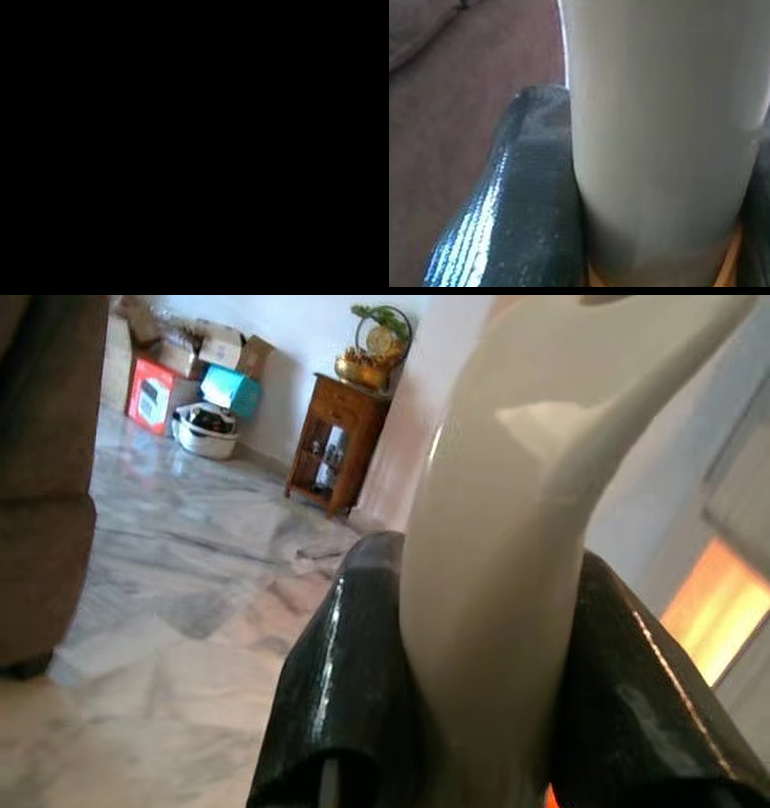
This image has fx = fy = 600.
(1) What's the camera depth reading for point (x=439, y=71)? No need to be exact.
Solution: Approximately 32 in.
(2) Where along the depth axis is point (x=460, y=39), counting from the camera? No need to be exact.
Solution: About 33 in from the camera.
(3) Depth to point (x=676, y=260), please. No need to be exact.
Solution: I'd estimate 3 in.
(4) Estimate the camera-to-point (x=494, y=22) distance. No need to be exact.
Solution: It's 35 in away.
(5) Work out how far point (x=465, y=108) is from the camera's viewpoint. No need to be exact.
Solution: 34 in.
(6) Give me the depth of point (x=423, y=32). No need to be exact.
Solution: About 31 in.
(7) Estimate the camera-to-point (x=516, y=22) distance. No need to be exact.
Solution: I'd say 37 in.
